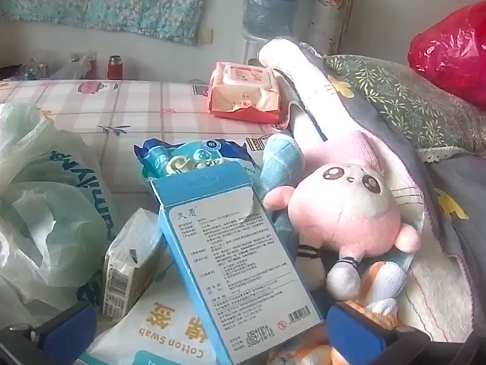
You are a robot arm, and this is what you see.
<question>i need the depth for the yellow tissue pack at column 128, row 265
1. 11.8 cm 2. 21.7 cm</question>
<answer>2.</answer>
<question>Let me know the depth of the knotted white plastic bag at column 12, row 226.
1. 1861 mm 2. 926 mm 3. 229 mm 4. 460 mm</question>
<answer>3.</answer>
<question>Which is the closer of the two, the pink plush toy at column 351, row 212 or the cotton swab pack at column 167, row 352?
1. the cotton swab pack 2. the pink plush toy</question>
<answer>1.</answer>
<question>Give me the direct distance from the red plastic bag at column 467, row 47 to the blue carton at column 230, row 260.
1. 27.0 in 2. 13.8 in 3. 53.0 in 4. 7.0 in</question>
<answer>1.</answer>
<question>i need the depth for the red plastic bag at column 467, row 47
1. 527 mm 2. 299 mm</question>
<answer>1.</answer>
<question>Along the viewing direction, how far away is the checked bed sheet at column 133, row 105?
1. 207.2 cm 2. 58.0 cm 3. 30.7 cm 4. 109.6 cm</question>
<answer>2.</answer>
